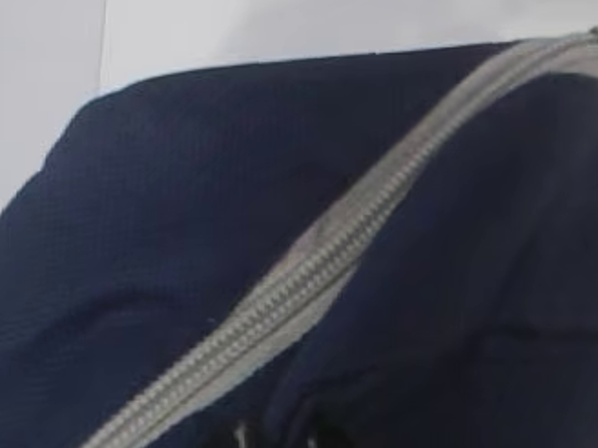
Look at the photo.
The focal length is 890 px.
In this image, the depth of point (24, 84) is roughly 54.4 cm.
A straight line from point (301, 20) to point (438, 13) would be 9.1 cm long.
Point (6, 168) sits 52.4 cm from the camera.
